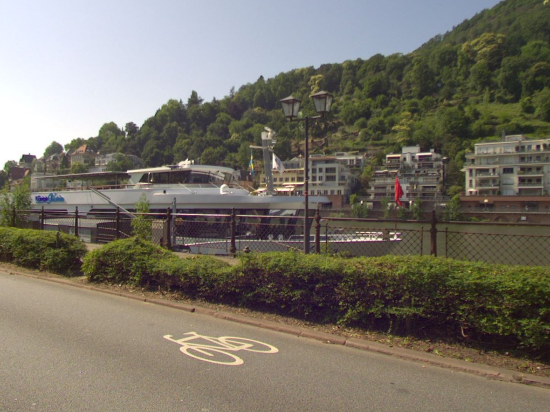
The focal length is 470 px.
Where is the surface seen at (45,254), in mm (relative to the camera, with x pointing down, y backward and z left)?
(1047, -9705, 5035)

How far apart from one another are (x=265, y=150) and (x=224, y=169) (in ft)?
12.1

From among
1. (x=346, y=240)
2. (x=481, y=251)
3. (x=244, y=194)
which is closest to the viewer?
(x=481, y=251)

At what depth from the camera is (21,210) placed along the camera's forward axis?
65.9 feet

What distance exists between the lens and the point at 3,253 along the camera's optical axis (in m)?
11.0

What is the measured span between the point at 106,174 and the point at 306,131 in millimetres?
24951

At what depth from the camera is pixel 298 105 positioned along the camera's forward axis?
35.1ft

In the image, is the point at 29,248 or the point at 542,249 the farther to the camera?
the point at 29,248

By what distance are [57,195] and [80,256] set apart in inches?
991

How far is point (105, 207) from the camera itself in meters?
29.5

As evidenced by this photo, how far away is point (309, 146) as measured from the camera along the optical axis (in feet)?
34.3

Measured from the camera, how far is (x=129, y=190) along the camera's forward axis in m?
32.0

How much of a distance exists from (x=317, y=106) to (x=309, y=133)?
2.06 ft

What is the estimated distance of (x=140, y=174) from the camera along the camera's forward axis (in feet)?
103

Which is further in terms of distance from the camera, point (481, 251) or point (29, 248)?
point (29, 248)

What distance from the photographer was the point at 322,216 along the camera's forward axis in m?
10.8

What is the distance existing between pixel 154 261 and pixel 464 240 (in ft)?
18.9

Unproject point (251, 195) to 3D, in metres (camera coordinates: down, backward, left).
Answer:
(-0.65, -28.78, 1.48)

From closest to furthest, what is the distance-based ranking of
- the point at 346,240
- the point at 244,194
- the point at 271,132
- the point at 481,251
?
the point at 481,251, the point at 346,240, the point at 271,132, the point at 244,194

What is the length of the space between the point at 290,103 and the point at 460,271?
6.44 meters

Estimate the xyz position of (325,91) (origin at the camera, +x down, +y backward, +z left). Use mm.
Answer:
(-2382, -10089, -1045)

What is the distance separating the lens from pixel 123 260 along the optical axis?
8.24 metres

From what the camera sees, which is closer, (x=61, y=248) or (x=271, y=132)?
(x=61, y=248)
